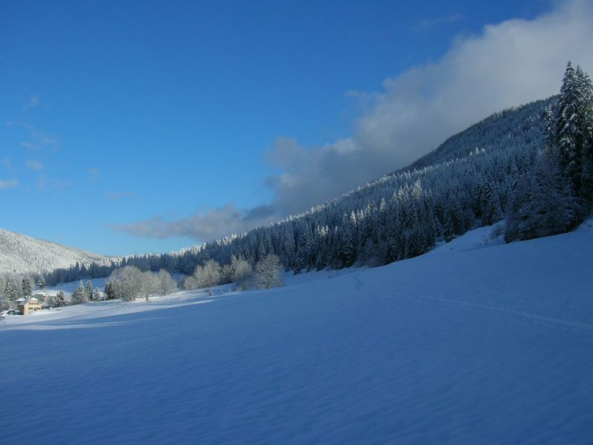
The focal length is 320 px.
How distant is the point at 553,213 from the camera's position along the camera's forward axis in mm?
32156

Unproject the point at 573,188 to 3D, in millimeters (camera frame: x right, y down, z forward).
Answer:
(28413, -3537, 32469)

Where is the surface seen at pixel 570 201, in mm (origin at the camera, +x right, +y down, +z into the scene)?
(27500, -2121, 31766)

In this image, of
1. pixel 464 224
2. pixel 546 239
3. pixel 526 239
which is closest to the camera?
pixel 546 239

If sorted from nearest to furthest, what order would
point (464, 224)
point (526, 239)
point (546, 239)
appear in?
point (546, 239), point (526, 239), point (464, 224)

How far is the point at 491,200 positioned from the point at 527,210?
41.7 metres

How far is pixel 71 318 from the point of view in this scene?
47.6 m

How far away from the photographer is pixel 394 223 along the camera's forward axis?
249ft

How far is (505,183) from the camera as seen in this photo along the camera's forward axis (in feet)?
244

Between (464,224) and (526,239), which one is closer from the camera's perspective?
(526,239)

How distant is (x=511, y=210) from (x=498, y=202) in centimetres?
3738

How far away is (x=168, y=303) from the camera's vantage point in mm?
61906

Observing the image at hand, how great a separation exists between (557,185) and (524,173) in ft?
17.3

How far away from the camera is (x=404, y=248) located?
2793 inches

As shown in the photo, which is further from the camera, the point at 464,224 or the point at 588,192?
the point at 464,224

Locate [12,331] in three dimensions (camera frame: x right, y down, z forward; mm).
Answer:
(-30470, 11750, 34000)

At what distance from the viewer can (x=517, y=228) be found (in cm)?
3575

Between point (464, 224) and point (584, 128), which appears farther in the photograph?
point (464, 224)

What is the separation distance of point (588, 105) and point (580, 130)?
2.87 m

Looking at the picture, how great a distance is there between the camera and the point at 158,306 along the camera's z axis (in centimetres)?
5400

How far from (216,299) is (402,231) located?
4517 cm

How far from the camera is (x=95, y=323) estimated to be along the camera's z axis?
3462cm

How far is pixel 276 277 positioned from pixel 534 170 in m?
56.2
